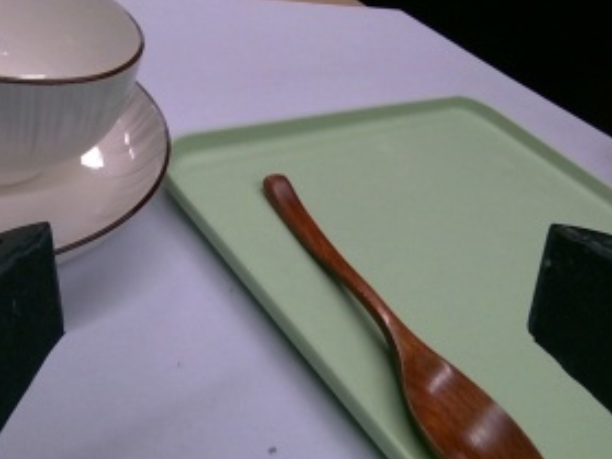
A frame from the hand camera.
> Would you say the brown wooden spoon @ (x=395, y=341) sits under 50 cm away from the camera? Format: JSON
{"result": true}
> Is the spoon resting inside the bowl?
No, the spoon is resting on the tray.
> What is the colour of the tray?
Pale green.
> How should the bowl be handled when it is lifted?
It should be gripped gently yet securely, as it appears to be breakable ceramic.
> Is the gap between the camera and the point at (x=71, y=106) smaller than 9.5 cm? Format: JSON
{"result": false}
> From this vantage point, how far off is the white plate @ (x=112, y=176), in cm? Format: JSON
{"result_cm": 21.1}
